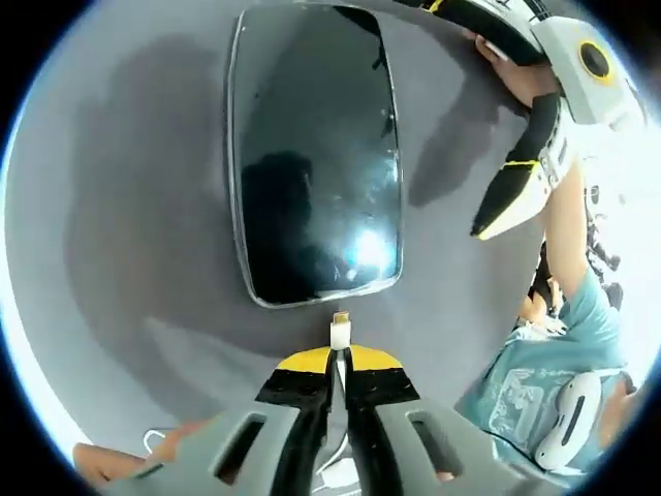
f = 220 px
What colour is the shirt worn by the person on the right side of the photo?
Teal blue
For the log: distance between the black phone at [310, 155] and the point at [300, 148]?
Straight line: 0.5 cm.
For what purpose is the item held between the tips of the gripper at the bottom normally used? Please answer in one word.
Charging
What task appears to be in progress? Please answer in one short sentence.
The gripper appears to be plugging a charging cable into a phone.
